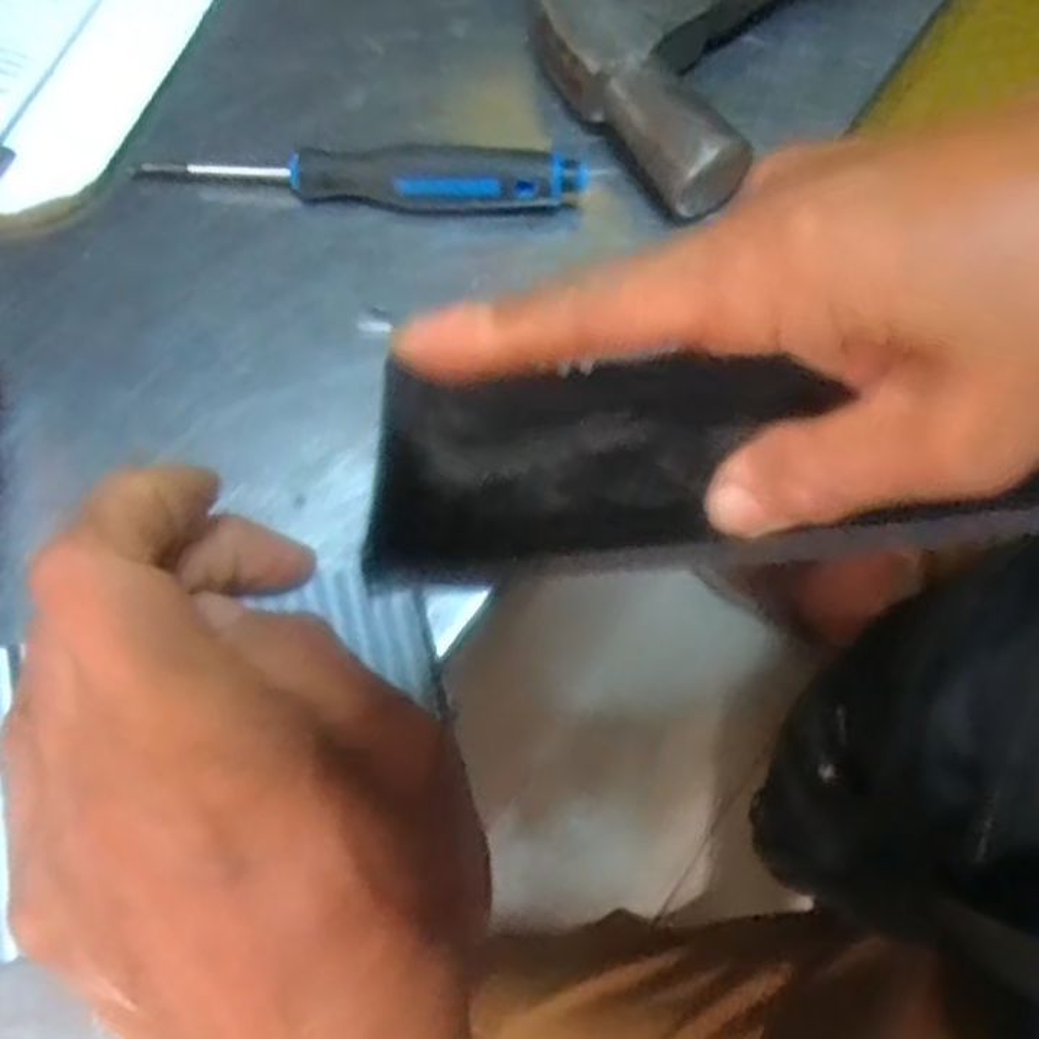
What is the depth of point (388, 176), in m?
0.28
